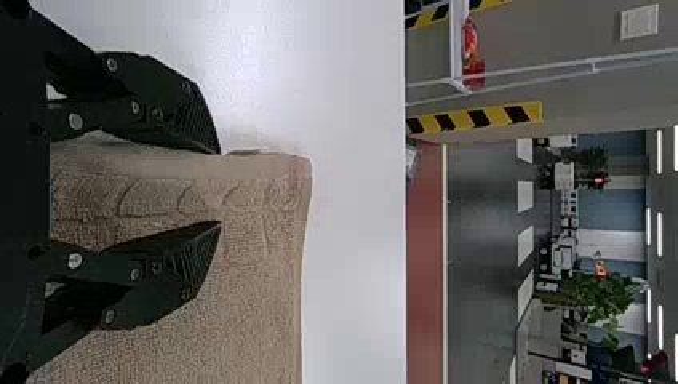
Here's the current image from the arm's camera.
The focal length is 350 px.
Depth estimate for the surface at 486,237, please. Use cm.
It's about 414.5 centimeters away.
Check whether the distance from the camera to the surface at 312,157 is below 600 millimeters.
yes
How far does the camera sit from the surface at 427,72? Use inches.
I'd estimate 80.0 inches.
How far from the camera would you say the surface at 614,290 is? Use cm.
762.8 centimeters.
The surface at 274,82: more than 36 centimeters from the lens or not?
no
